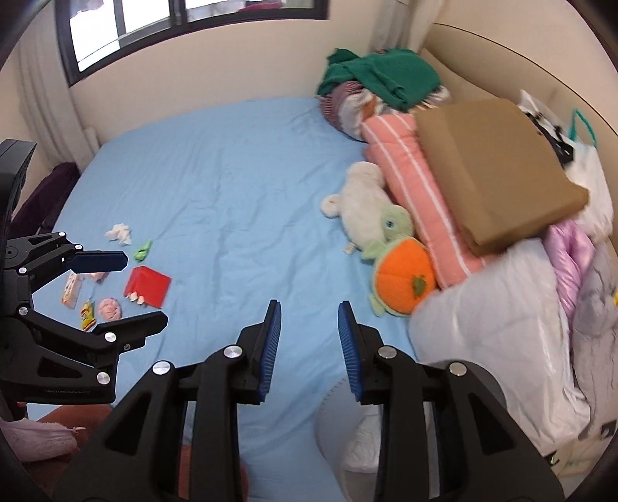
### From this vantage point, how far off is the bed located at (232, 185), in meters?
0.707 m

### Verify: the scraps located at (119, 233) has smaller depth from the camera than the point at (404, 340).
no

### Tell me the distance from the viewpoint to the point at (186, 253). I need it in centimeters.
56.9 cm

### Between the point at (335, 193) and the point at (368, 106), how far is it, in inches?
15.8 in

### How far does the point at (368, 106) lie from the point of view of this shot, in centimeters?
76.1 cm

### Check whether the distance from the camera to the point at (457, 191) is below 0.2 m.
no

